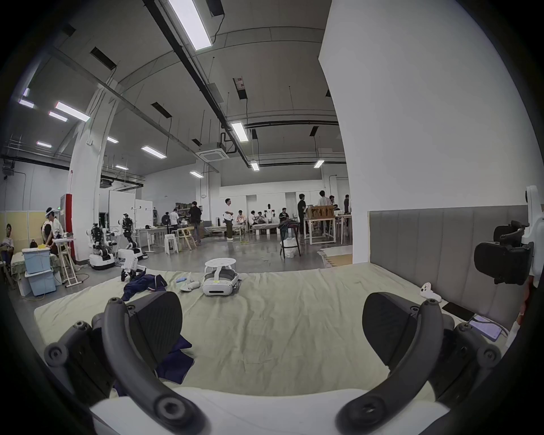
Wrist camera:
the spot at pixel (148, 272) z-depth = 1.00 m.
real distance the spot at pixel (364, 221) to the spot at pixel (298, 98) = 5.77 m.
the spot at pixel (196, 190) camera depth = 7.63 m.
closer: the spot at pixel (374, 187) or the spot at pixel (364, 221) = The spot at pixel (374, 187).
